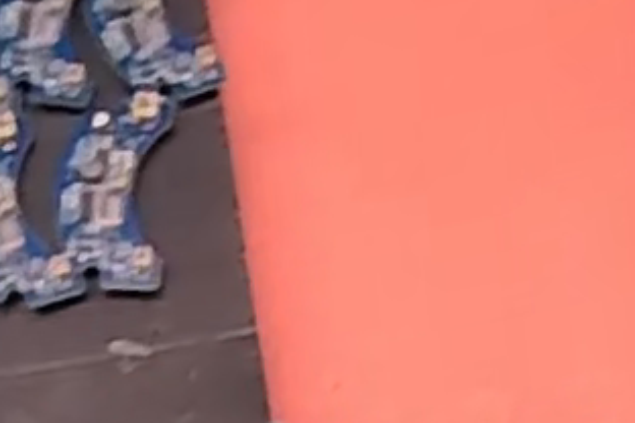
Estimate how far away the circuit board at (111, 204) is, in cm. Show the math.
Endpoints: (135, 91), (120, 296)
True size ≈ 6.4 cm
Size in pixels = √((135 - 120)² + (296 - 91)²) = 206 px
Focal length ≈ 1330 px
Distance = focal length · true size / size in pixels = 1330 · 6.4 / 206 = 41.3 cm
